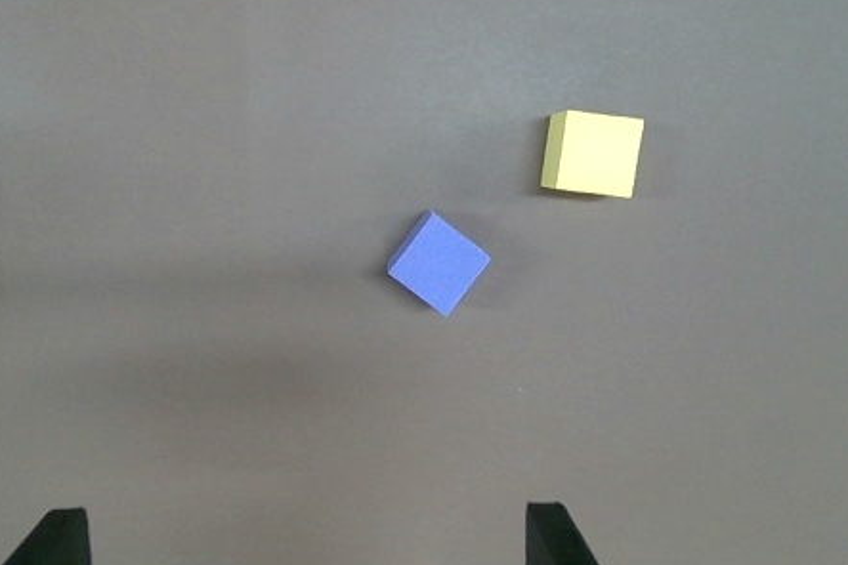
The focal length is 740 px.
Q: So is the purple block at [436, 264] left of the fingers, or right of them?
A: Right.
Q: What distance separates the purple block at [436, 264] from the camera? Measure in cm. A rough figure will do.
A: 59 centimetres.
